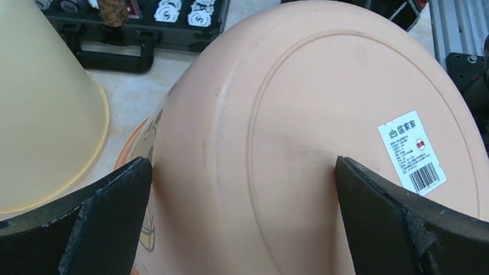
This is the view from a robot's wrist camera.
### How far does the case at (146, 33) sit from the gripper fingertips?
397 mm.

